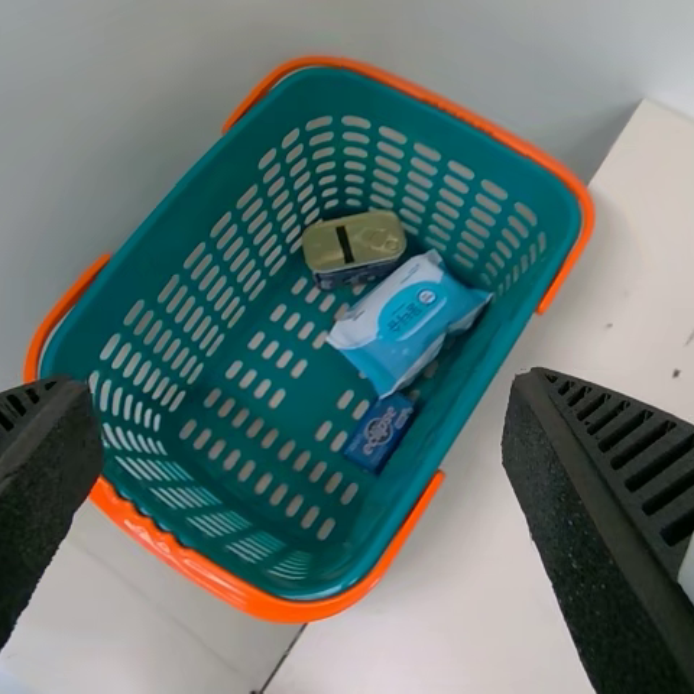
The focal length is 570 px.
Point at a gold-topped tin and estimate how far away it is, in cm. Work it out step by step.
Position in the image: (354, 242)
Edge pixels: (304, 259), (405, 238)
Apparent span = √((405 - 304)² + (259 - 238)²) = 103 px
Physical span ≈ 10.2 cm
Distance from the camera = focal length × physical span / apparent span = 570 × 10.2 / 103 = 56.4 cm
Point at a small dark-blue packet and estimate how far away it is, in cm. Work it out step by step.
Position in the image: (380, 433)
Edge pixels: (359, 464), (403, 396)
Apparent span = √((403 - 359)² + (464 - 396)²) = 81 px
Physical span ≈ 7.5 cm
Distance from the camera = focal length × physical span / apparent span = 570 × 7.5 / 81 = 52.8 cm
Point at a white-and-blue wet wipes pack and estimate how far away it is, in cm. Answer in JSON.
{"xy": [409, 320], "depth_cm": 53.0}
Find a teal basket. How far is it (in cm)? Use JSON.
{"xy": [151, 230], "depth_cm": 40.1}
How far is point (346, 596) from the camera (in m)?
0.308
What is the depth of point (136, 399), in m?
0.479
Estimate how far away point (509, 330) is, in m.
0.361
